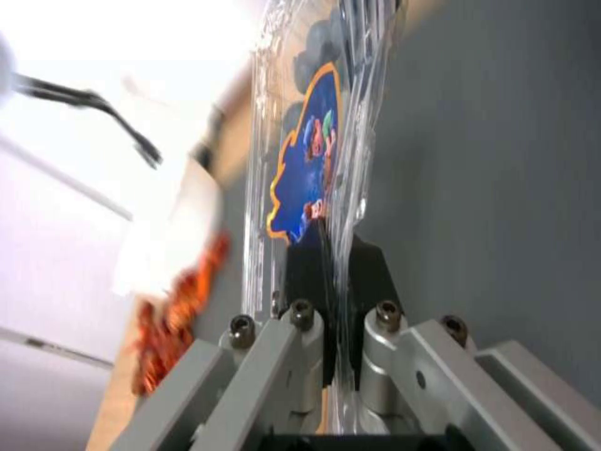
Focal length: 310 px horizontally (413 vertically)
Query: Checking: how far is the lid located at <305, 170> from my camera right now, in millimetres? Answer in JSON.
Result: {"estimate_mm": 166}
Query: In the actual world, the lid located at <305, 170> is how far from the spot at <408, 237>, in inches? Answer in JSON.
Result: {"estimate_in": 4.1}
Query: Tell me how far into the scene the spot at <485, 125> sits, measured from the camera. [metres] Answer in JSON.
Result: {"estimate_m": 0.212}
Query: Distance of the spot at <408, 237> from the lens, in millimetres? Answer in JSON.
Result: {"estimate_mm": 229}
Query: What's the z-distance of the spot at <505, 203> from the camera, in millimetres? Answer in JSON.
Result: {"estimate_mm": 185}
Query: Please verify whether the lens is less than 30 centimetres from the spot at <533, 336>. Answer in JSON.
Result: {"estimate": true}
